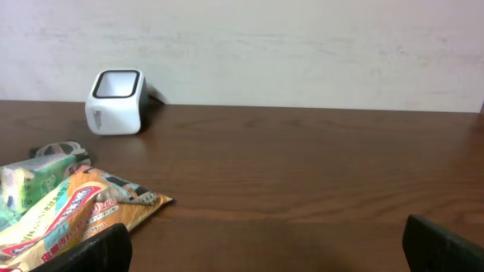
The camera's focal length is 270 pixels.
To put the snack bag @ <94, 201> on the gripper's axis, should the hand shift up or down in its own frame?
down
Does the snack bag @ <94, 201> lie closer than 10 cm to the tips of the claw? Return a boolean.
false
